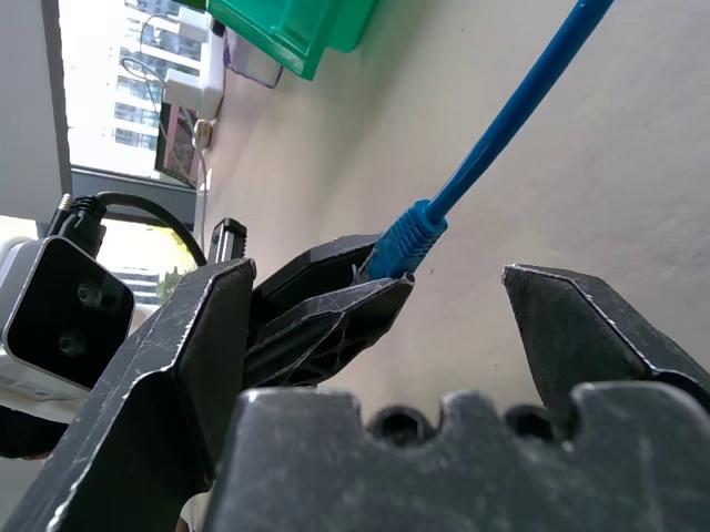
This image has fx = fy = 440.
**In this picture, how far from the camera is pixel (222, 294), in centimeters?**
7.9 cm

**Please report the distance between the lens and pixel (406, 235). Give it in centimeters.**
10.7 cm

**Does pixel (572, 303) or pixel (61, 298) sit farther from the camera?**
Pixel (61, 298)

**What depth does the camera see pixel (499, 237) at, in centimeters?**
14.1 cm

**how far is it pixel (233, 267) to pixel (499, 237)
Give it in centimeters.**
8.9 cm

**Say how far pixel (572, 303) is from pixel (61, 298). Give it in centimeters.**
14.1 cm

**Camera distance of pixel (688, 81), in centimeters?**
9.7 cm

